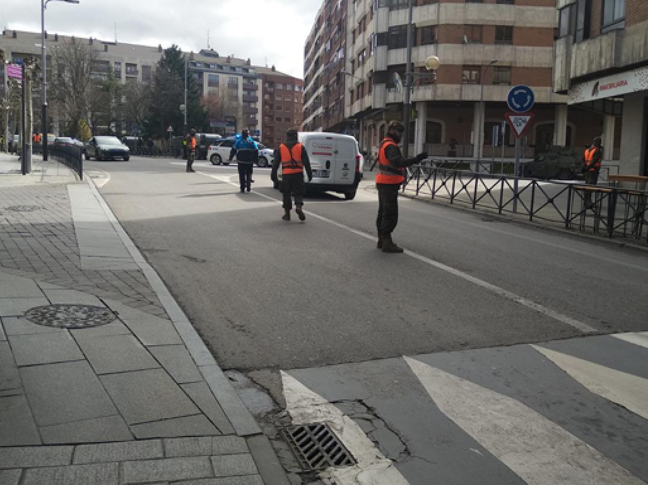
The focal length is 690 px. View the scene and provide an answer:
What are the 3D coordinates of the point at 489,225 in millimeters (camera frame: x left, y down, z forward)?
(-3553, -373, 14879)

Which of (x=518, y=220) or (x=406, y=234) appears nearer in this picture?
(x=406, y=234)

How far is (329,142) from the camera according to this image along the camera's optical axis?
1904cm

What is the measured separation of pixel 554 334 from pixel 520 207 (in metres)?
12.2

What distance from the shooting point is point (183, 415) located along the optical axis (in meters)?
3.96

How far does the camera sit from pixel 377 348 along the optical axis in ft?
18.0

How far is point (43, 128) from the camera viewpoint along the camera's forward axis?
3449 centimetres

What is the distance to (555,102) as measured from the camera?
5242cm

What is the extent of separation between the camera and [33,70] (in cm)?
3197

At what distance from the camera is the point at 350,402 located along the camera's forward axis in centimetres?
441

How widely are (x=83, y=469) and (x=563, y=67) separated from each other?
25.6m

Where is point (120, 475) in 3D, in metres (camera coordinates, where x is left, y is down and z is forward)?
(0.98, 1.12, 3.27)

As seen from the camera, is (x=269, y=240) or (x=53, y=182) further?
(x=53, y=182)

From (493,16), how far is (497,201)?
39.1m

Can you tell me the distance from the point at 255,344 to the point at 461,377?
5.42 ft

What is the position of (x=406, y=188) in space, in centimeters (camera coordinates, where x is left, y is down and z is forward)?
(-288, -189, 2420)

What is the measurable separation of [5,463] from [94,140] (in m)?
39.8

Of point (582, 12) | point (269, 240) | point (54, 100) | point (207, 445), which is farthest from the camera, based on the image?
point (54, 100)

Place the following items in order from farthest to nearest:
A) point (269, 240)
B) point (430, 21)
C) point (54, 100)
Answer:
point (54, 100) > point (430, 21) > point (269, 240)

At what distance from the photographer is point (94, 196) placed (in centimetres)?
1630

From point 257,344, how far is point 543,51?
173 ft

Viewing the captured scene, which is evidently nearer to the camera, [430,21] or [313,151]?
[313,151]

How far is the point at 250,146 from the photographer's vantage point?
18.6 metres
